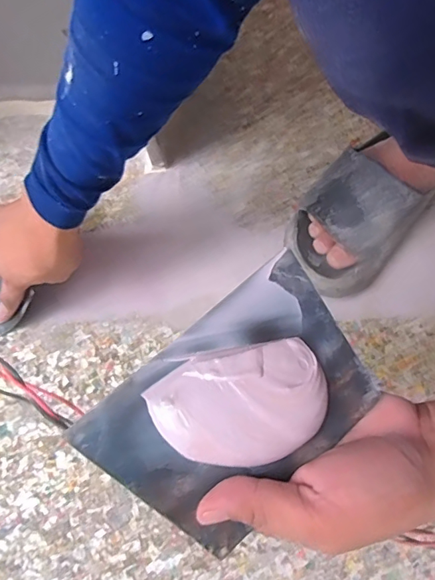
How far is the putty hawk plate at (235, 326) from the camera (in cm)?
24.0
